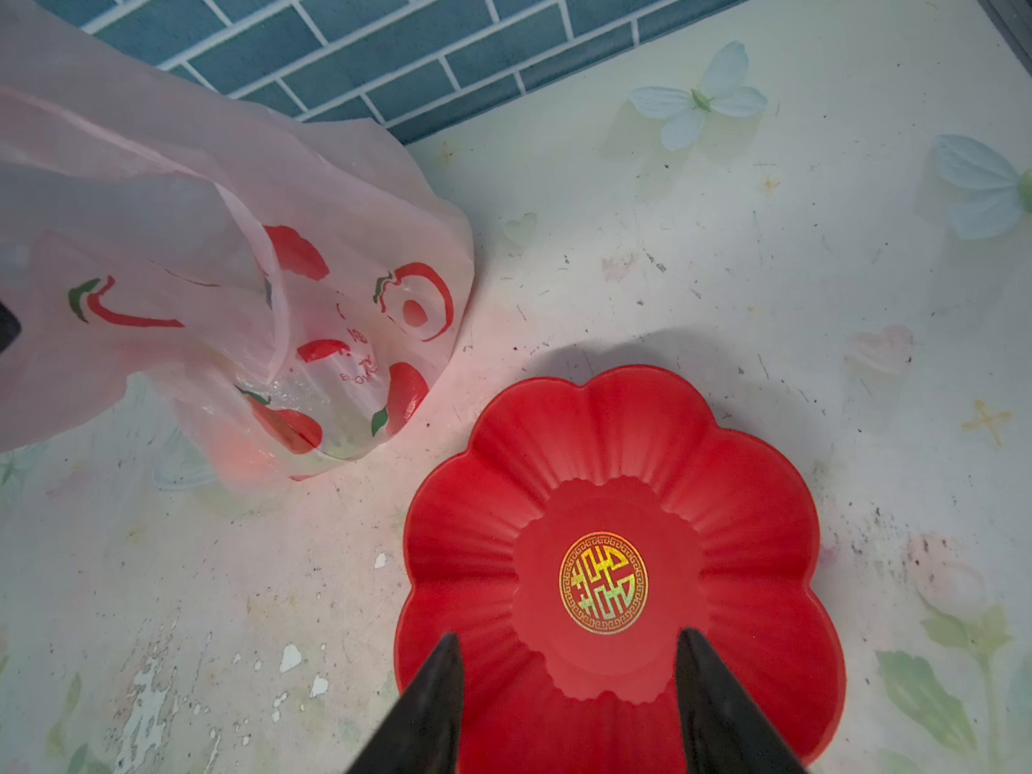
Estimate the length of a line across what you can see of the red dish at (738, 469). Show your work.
Actual size ≈ 23.9 cm
Opposite edges: (410, 587), (817, 558)
Apparent size = √((817 - 410)² + (587 - 558)²) = 408 px
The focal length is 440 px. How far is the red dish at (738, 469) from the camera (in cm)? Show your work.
Distance = focal length · actual size / apparent size = 440 · 23.9 / 408 = 25.8 cm
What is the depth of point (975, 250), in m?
0.291
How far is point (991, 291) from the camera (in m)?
0.282
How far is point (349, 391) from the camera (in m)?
0.309
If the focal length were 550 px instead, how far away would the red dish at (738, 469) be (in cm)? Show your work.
Distance = focal length · actual size / apparent size = 550 · 23.9 / 408 = 32.2 cm
